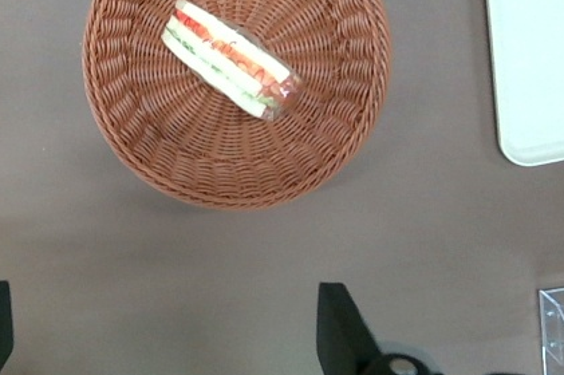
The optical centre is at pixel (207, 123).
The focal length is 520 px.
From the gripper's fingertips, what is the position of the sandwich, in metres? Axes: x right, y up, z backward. (0.032, 0.109, -0.289)
